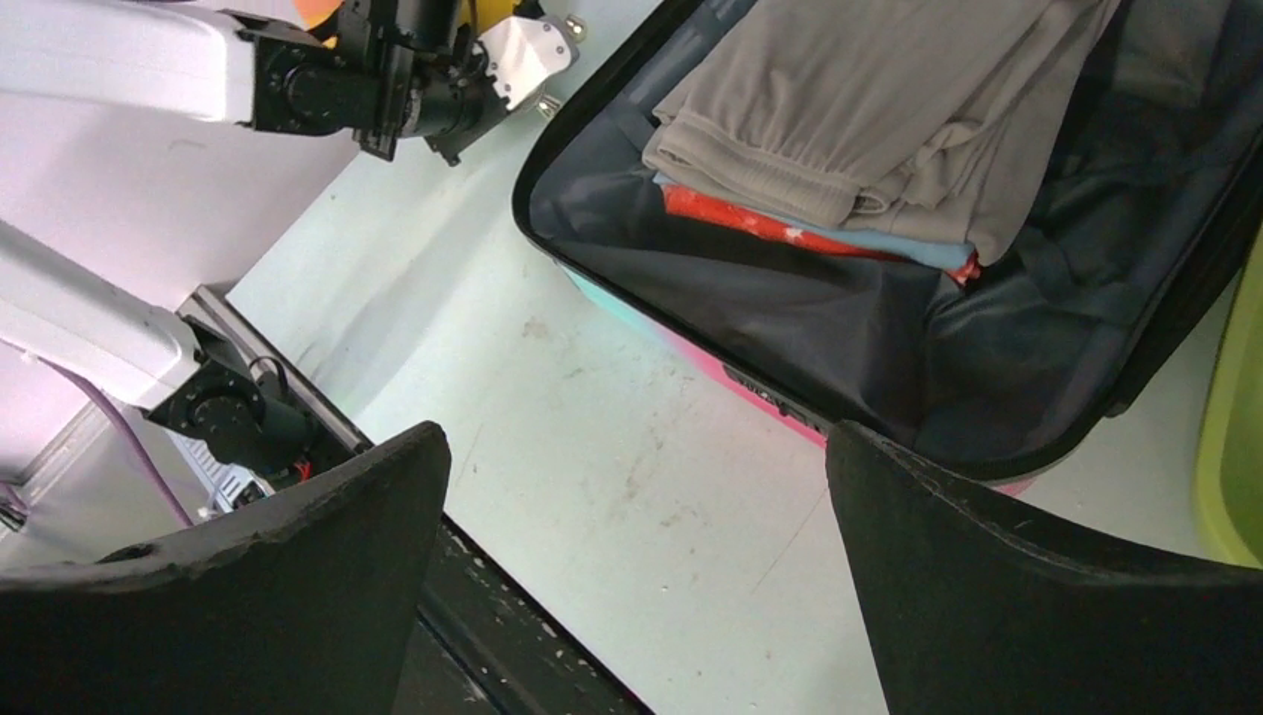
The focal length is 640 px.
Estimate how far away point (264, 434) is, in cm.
52.3
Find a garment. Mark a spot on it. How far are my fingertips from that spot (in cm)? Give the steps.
Where the fingertips would meet: at (633, 435), depth ≈ 14.9 cm
Garment: at (852, 103), depth ≈ 43.5 cm
Forward = object depth − fingertip depth = 43.5 − 14.9 = 28.6 cm
Right of the fingertips ≈ 14.8 cm
Down from the fingertips ≈ -19.2 cm
Straight-line distance = √(forward² + right² + down²) = √(28.6² + 14.8² + (-19.2)²) = 37.5 cm
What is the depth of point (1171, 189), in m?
0.364
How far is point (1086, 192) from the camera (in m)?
0.412
